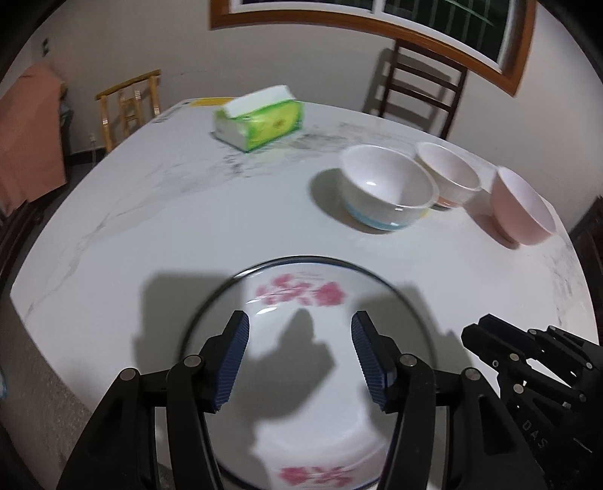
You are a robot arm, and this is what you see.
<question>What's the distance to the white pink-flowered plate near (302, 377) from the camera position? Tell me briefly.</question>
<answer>Around 0.158 metres.</answer>
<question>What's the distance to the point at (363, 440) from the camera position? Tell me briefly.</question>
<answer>Around 0.128 metres.</answer>
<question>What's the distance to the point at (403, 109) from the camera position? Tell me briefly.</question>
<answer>Around 0.876 metres.</answer>
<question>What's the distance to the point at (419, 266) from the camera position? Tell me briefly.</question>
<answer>Around 0.234 metres.</answer>
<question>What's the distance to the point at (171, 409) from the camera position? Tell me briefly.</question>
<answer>Around 0.049 metres.</answer>
